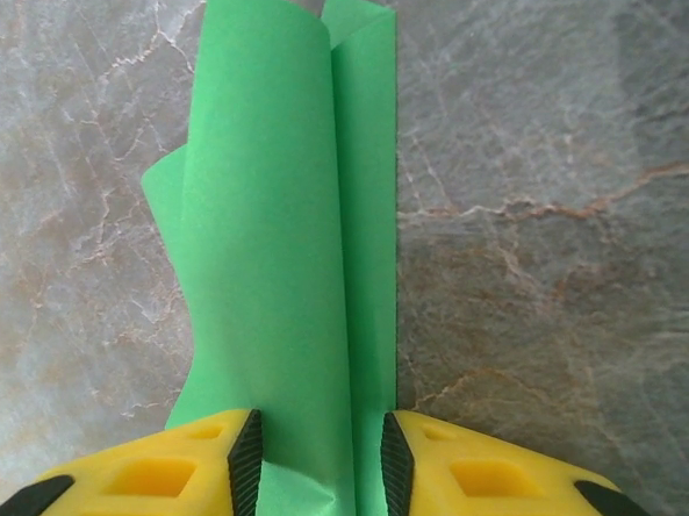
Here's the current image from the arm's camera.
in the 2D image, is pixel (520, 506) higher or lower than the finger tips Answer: Lower.
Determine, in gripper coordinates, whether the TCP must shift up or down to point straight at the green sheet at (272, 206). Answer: Up.
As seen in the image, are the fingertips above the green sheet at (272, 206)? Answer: No.
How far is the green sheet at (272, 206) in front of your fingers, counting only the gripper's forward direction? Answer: 0.7cm.
